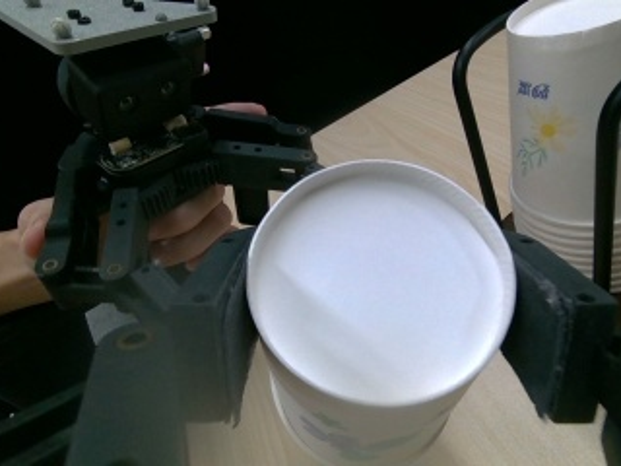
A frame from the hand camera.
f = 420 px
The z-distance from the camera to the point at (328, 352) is 8 cm.
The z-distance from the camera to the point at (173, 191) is 19 cm.
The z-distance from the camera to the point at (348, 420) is 8 cm.
